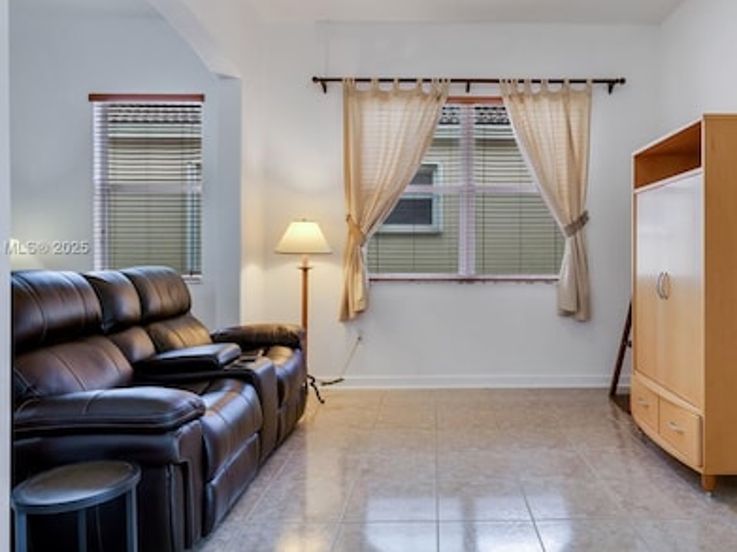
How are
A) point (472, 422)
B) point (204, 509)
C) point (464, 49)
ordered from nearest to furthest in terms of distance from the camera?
point (204, 509), point (472, 422), point (464, 49)

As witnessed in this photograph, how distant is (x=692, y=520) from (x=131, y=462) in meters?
2.14

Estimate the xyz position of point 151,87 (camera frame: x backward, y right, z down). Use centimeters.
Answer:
(-441, -166, -150)

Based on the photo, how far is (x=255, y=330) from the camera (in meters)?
3.46

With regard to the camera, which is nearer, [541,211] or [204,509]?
[204,509]

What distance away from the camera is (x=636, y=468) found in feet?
8.43

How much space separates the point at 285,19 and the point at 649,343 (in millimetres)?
3538

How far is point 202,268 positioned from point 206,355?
71.4 inches

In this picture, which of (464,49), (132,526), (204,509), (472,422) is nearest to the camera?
(132,526)

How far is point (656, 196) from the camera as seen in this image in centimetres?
263

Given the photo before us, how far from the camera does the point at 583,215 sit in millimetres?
3924

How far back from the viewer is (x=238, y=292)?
12.9 feet

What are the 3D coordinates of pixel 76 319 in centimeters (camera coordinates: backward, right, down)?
(-261, -127, 18)

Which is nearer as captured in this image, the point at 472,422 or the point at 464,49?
the point at 472,422

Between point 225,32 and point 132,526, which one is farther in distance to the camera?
point 225,32

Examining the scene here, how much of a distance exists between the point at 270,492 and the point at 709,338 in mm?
2094

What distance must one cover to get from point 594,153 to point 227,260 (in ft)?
9.56

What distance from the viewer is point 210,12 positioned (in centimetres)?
331

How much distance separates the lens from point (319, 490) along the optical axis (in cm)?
255

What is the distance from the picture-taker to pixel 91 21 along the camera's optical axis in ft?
14.5

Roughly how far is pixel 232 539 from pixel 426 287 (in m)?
2.44

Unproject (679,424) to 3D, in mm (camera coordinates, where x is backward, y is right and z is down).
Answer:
(-2367, 1490, 713)

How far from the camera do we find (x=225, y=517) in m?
2.36
